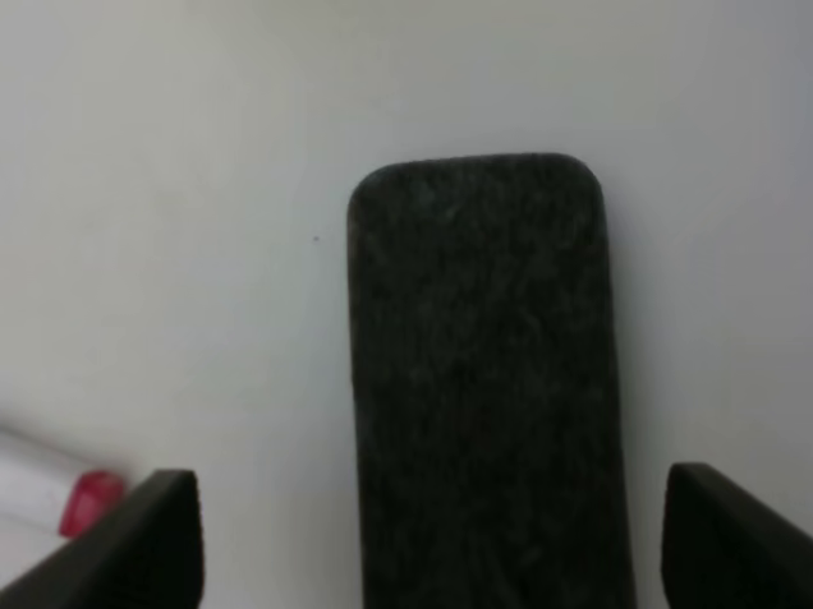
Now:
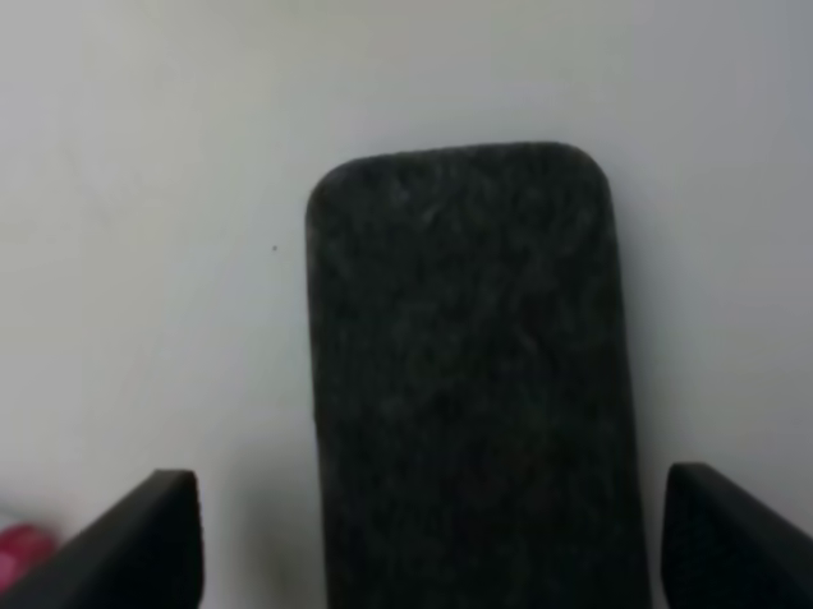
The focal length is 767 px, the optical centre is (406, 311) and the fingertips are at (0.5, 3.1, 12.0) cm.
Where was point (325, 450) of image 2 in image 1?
[361, 408]
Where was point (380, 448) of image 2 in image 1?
[404, 407]
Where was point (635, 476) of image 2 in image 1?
[618, 434]
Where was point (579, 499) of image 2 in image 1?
[570, 455]
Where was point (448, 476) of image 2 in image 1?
[459, 429]
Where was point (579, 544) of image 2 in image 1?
[569, 491]
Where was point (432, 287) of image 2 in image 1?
[452, 274]
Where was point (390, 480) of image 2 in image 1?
[415, 434]
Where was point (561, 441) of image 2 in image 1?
[558, 404]
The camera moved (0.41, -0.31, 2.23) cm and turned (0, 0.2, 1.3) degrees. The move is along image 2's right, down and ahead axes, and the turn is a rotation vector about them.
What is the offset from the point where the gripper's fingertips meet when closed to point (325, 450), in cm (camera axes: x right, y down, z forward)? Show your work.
In image 1: (361, 408)
Lens distortion: small
Corrected for the turn = (361, 408) rotated by (0, -0.2, -1.3) degrees = (361, 409)
Parallax in y = 409 - 450 = -41 px
Pixels from centre = 409 - 311 = 98 px
Depth = (focal length * move down - pixels from centre * move ahead) / parallax = (767 * (-0.31) - 98 * 2.23) / (-41) = (-237.77 - 218.54) / (-41) = -456.31 / (-41) = 11.1 cm
Right of the camera = (x - centre x) * depth / focal length = (325 - 406) * 11.1 / 767 = -1.2 cm
Down from the camera = (y - centre y) * depth / focal length = (450 - 311) * 11.1 / 767 = 2.0 cm
From the fingertips = (right, down, depth) - fingertips = (-1.2, 2.0, 11.1) - (0.5, 3.1, 12.0) = (-1.7, -1.1, -0.9) cm
Between the fingers? maybe
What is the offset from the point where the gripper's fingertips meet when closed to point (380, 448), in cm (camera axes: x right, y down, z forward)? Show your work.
In image 1: (404, 407)
Lens distortion: small
Corrected for the turn = (404, 407) rotated by (0, -0.2, -1.3) degrees = (404, 407)
Parallax in y = 407 - 448 = -41 px
Pixels from centre = 407 - 311 = 96 px
Depth = (focal length * move down - pixels from centre * move ahead) / parallax = (767 * (-0.31) - 96 * 2.23) / (-41) = (-237.77 - 214.08) / (-41) = -451.85 / (-41) = 11.0 cm
Right of the camera = (x - centre x) * depth / focal length = (380 - 406) * 11.0 / 767 = -0.4 cm
Down from the camera = (y - centre y) * depth / focal length = (448 - 311) * 11.0 / 767 = 2.0 cm
From the fingertips = (right, down, depth) - fingertips = (-0.4, 2.0, 11.0) - (0.5, 3.1, 12.0) = (-0.9, -1.1, -1.0) cm
Between the fingers? maybe
